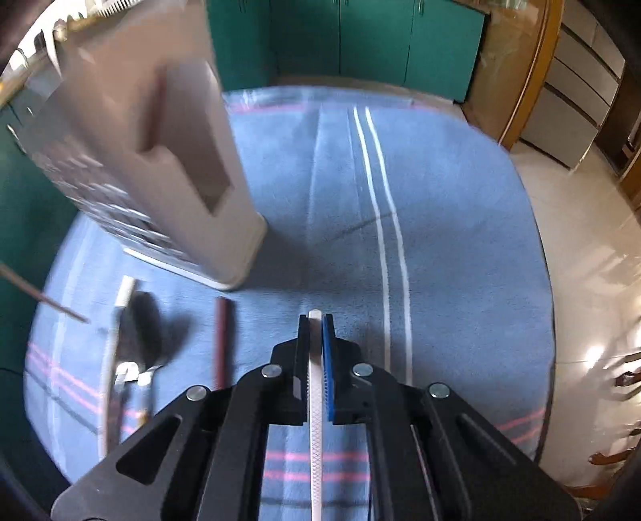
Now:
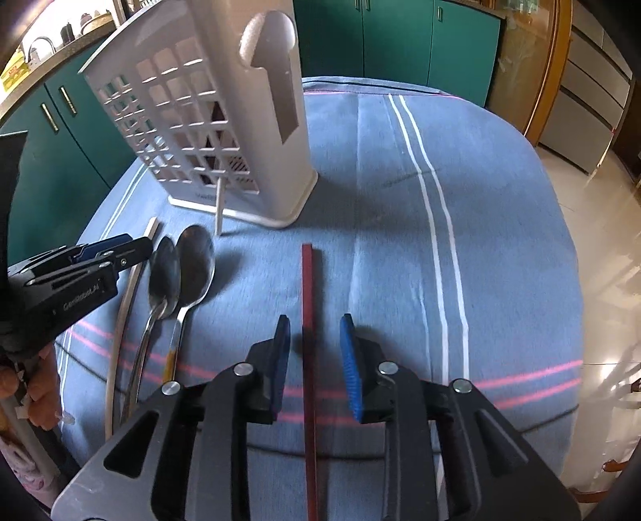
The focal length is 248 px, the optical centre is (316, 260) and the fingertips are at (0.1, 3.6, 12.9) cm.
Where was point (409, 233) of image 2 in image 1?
[359, 296]
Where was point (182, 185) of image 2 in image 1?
[130, 242]
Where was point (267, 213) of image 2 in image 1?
[211, 277]
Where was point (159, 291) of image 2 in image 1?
[126, 354]
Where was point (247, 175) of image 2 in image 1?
[180, 253]
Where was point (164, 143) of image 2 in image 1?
[100, 212]
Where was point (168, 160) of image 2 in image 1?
[109, 224]
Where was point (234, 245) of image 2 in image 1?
[184, 311]
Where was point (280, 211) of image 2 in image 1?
[223, 276]
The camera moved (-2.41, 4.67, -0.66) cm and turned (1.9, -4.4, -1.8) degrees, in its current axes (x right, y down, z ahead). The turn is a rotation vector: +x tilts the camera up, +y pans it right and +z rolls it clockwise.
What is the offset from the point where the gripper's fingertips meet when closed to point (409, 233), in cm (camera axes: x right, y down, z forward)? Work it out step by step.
Same point in image 1: (359, 296)
Lens distortion: small
Without the rotation = (359, 296) rotated by (-1.9, 4.4, 1.8) degrees = (378, 307)
Parallax in y = 307 - 233 = 74 px
Pixels from centre = 307 - 260 = 47 px
Depth = (focal length · move down - pixels from centre · move ahead) / parallax = (248 · 4.67 - 47 · (-0.66)) / 74 = (1158.16 - (-31.02)) / 74 = 1189.18 / 74 = 16.1 cm
Right of the camera ≈ 6.4 cm
Down from the camera ≈ -1.8 cm
Offset = (right, down, depth) - fingertips = (6.4, -1.8, 16.1) - (0.1, 3.6, 12.9) = (6.3, -5.4, 3.2) cm
Would closing now pinch that exact spot? no
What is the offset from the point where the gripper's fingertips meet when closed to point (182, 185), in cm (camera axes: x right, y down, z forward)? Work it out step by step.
Same point in image 1: (130, 242)
Lens distortion: too large to triangulate
Depth by eye ≈ 16.4 cm
Right of the camera ≈ -10.3 cm
Down from the camera ≈ -5.7 cm
Offset = (right, down, depth) - fingertips = (-10.3, -5.7, 16.4) - (0.1, 3.6, 12.9) = (-10.4, -9.3, 3.5) cm
Would closing now pinch that exact spot? no
